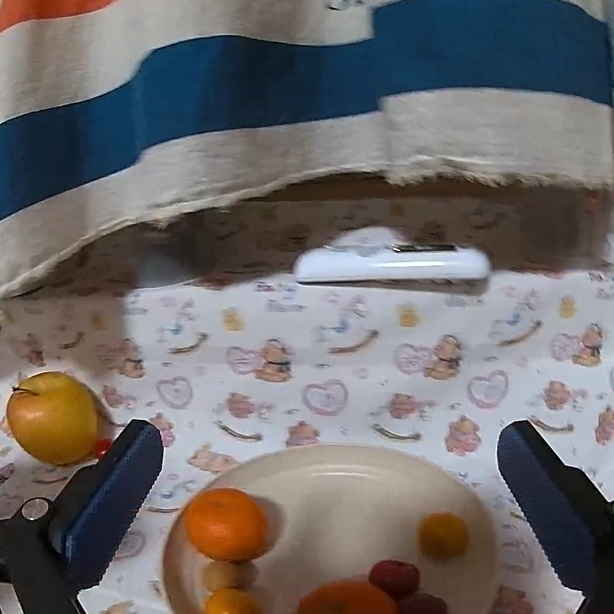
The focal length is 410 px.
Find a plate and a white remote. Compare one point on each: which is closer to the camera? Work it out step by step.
Plate: pixel (343, 507), depth ≈ 25.3 cm
White remote: pixel (343, 263), depth ≈ 28.8 cm
Depths: 25.3 < 28.8
Closer to the camera: plate
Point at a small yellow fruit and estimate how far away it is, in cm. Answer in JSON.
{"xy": [442, 531], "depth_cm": 20.3}
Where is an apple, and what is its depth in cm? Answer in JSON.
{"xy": [51, 412], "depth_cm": 27.5}
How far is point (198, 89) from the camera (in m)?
0.21
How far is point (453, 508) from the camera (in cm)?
22.9
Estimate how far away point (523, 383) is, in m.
0.30
